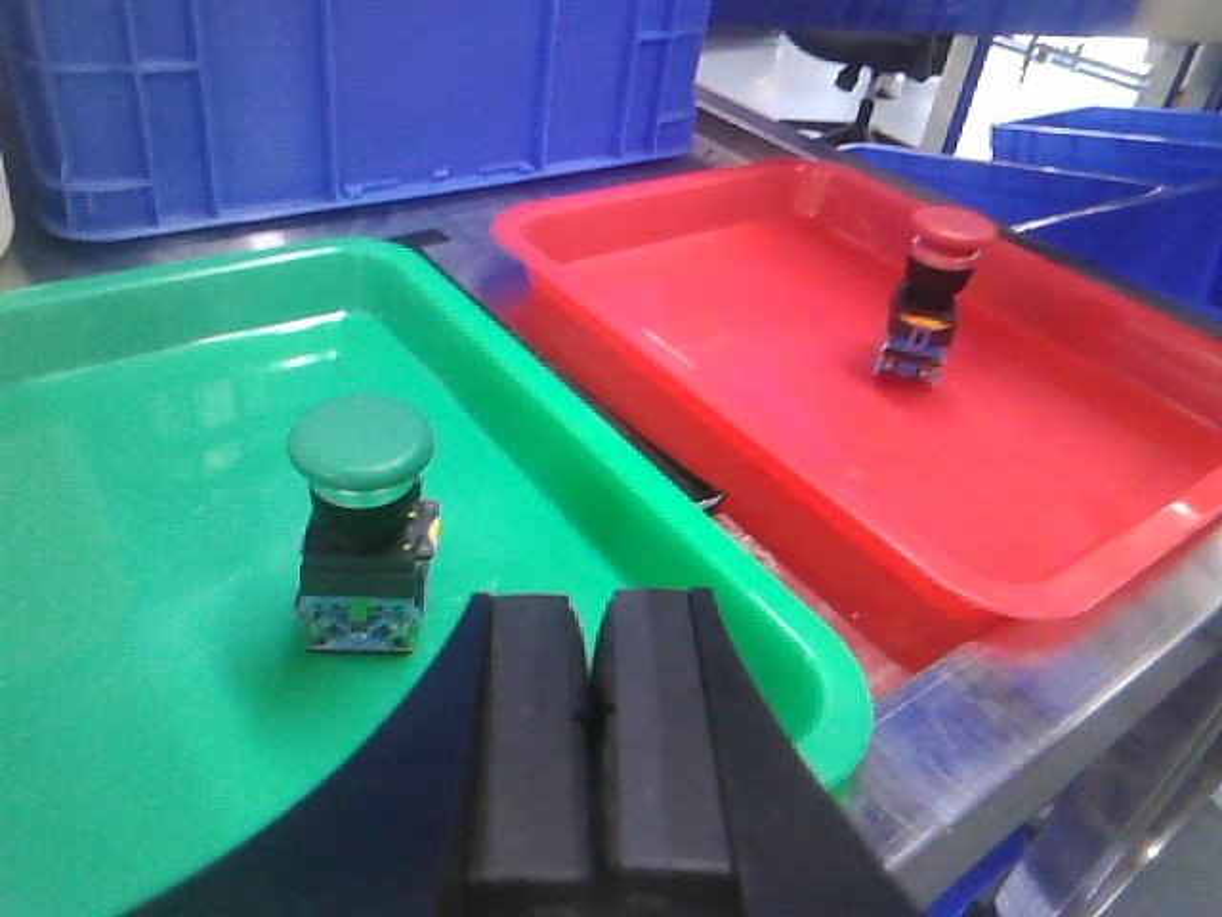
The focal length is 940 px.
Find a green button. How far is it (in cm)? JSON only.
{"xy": [363, 447], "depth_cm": 25.1}
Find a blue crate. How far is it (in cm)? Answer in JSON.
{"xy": [172, 115], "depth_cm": 47.1}
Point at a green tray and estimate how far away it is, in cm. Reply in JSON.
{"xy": [172, 717], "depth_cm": 26.0}
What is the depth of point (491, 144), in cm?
58.4
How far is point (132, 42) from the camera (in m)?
0.442
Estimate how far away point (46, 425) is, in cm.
35.2
